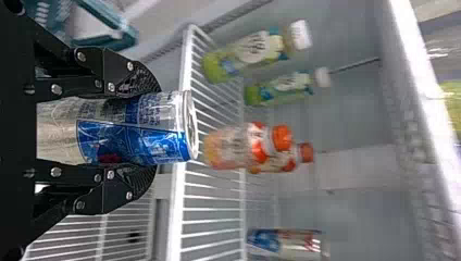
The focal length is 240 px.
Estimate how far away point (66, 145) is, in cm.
15.0
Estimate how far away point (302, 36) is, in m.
0.335
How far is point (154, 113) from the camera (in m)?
0.146
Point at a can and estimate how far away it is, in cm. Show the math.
Position in the image: (294, 245)
Opposite edges: (247, 245), (328, 245)
Size in the image = 328 - 247 = 81 px
Physical size ≈ 13.7 cm
Depth = focal length · physical size / size in the image = 240 · 13.7 / 81 = 40.6 cm
